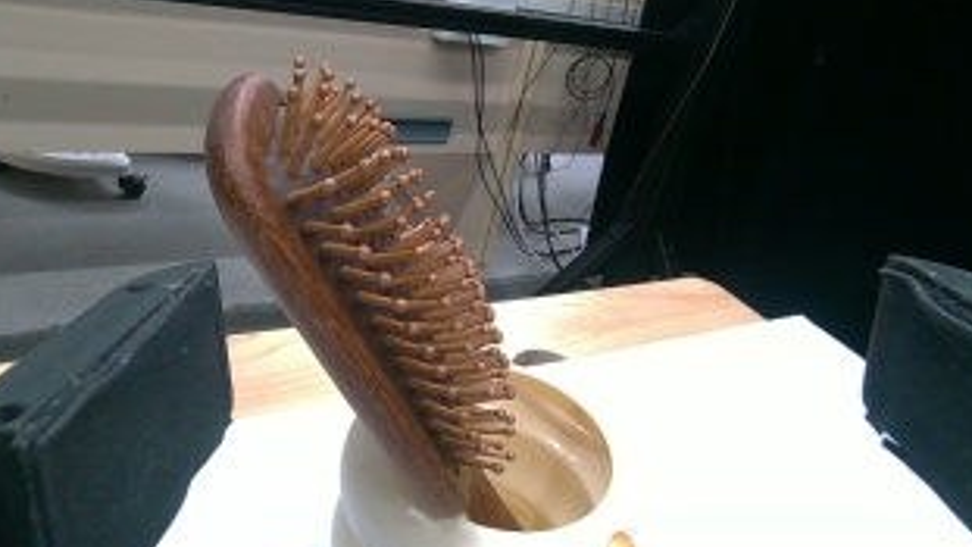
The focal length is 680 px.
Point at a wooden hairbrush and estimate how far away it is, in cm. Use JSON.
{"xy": [367, 270], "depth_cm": 14.9}
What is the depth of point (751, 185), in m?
1.490
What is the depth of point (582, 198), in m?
2.025
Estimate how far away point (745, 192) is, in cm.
150.1
